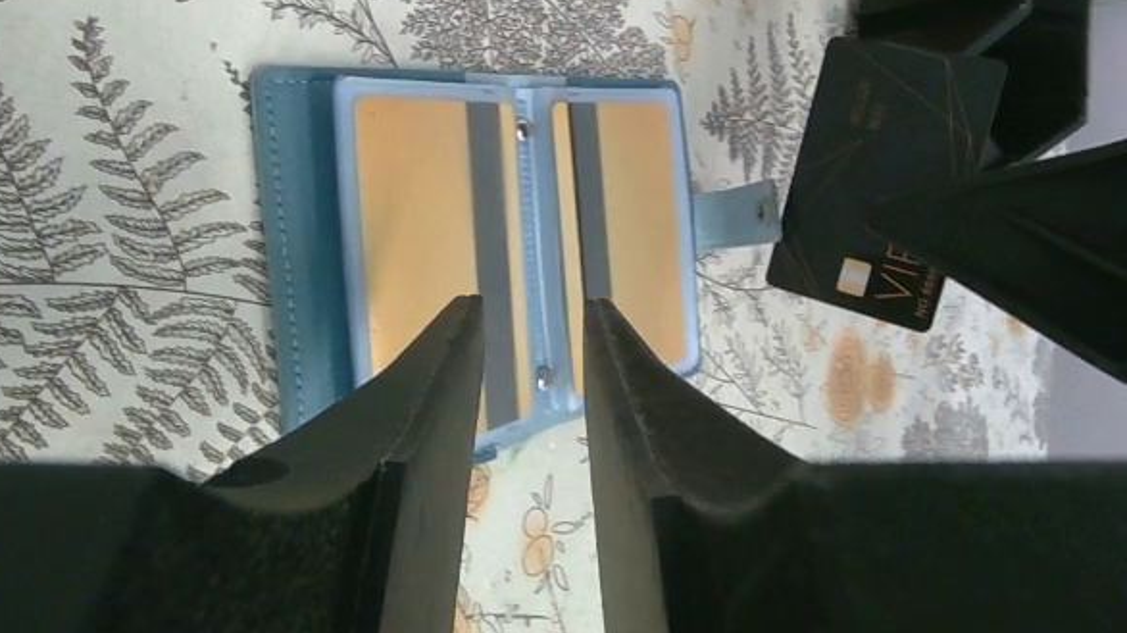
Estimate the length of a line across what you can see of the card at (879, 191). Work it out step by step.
Actual size ≈ 8.3 cm
Edge pixels: (846, 308), (919, 51)
Size in the image = √((919 − 846)² + (308 − 51)²) = 267 px
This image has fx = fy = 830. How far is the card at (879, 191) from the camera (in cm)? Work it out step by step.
Depth = focal length × actual size ÷ size in the image = 830 × 8.3 ÷ 267 = 25.8 cm
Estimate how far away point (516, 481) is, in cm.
23.6
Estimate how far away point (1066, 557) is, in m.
0.031
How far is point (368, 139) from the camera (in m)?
0.187
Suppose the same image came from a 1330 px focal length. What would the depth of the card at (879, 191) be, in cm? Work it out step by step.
Depth = focal length × actual size ÷ size in the image = 1330 × 8.3 ÷ 267 = 41.3 cm
